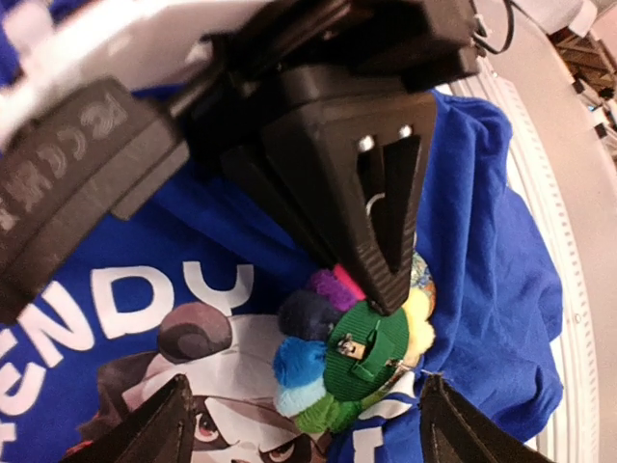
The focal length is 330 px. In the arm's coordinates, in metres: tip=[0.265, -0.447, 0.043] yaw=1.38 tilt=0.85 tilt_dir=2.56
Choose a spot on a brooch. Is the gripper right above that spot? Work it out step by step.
Brooch: at (349, 359)
Where the gripper would land: (304, 395)
Error right in the image ≈ 0.016 m
Error up in the image ≈ 0.012 m
Image right, in the arm's axes = (cos(yaw), sin(yaw)) = (cos(1.38), sin(1.38)) = (0.190, 0.982)
Image up, in the arm's axes = (-sin(yaw), cos(yaw)) = (-0.982, 0.190)
Move = error right * image right + error up * image up = 0.016 * (0.190, 0.982) + 0.012 * (-0.982, 0.190) = (-0.009, 0.018) m
New position = tip + move = (0.265, -0.447) + (-0.009, 0.018) = (0.256, -0.429) m
Distance to move = sqrt((-0.009)^2 + 0.018^2) = 0.02012 m
Lined up (within 0.02 m)? 0.02012 >= 0.02, so no
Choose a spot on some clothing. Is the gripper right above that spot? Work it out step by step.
Clothing: at (492, 241)
Where the gripper would land: (304, 395)
Error right in the image ≈ 0.106 m
Error up in the image ≈ 0.063 m
Image right, in the arm's axes = (cos(yaw), sin(yaw)) = (cos(1.38), sin(1.38)) = (0.190, 0.982)
Image up, in the arm's axes = (-sin(yaw), cos(yaw)) = (-0.982, 0.190)
Move = error right * image right + error up * image up = 0.106 * (0.190, 0.982) + 0.063 * (-0.982, 0.190) = (-0.042, 0.116) m
New position = tip + move = (0.265, -0.447) + (-0.042, 0.116) = (0.223, -0.331) m
Distance to move = sqrt((-0.042)^2 + 0.116^2) = 0.123 m
Lined up (within 0.02 m)? 0.123 >= 0.02, so no
